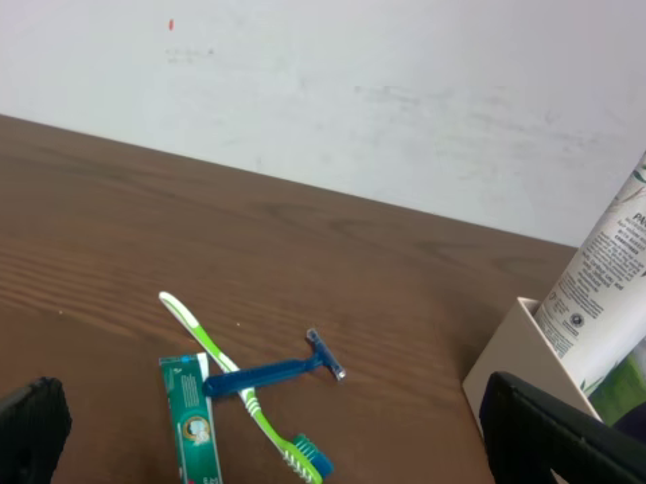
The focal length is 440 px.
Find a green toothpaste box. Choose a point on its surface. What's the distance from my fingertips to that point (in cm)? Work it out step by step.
Where the fingertips would meet: at (260, 397), depth ≈ 9.5 cm
Green toothpaste box: at (185, 369), depth ≈ 29.3 cm
Forward = object depth - fingertip depth = 29.3 - 9.5 = 19.8 cm
Right of the fingertips ≈ -5.3 cm
Down from the fingertips ≈ 5.1 cm
Total distance = sqrt(forward^2 + right^2 + down^2) = sqrt(19.8^2 + (-5.3)^2 + 5.1^2) = 21.1 cm
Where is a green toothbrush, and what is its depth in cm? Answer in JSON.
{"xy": [292, 451], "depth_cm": 25.9}
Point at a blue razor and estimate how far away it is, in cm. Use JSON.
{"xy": [226, 383], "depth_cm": 28.5}
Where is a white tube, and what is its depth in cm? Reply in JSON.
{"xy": [625, 283], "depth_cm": 24.1}
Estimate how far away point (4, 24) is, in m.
0.562
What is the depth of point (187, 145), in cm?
61.6
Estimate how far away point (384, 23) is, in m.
0.502
